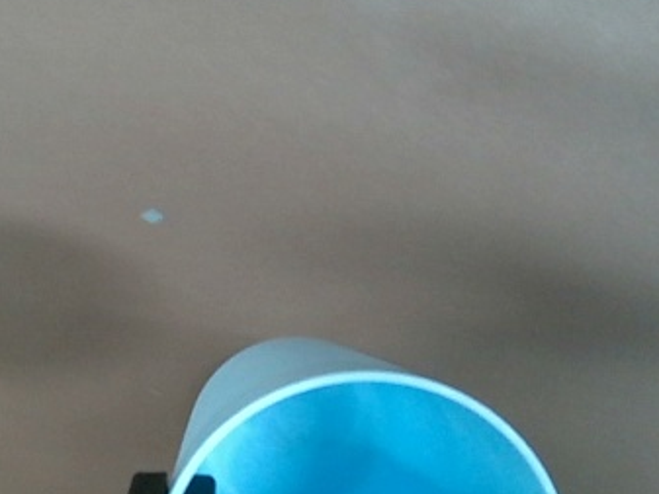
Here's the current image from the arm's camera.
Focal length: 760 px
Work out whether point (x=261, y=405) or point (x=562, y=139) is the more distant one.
Point (x=562, y=139)
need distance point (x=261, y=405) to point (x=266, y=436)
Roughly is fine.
About 10 cm
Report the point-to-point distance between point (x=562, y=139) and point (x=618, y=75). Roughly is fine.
About 4 cm
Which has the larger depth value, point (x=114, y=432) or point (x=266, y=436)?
Point (x=114, y=432)
